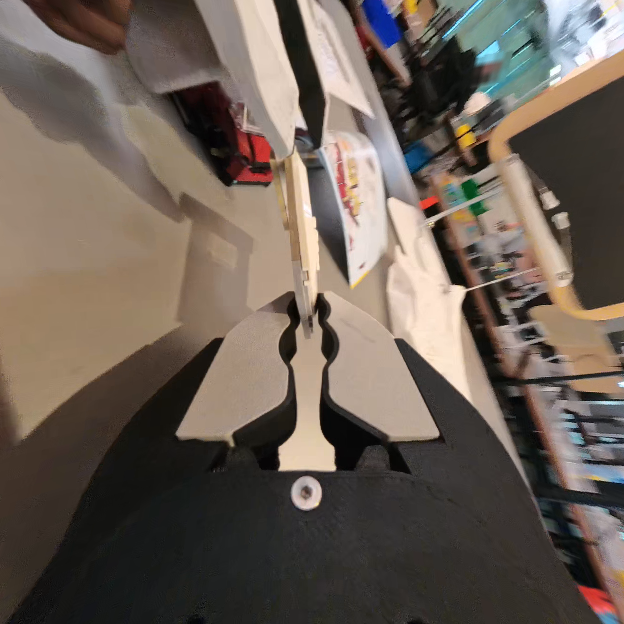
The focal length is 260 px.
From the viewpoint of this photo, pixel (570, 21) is 444.1 centimeters away.
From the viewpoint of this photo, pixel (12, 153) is 12.1 centimeters away.
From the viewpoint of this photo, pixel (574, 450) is 163.0 centimeters away.
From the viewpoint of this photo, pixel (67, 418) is 10.8 centimeters away.
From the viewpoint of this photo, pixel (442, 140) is 472.4 centimeters away.
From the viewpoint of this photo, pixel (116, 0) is 11.9 centimeters away.
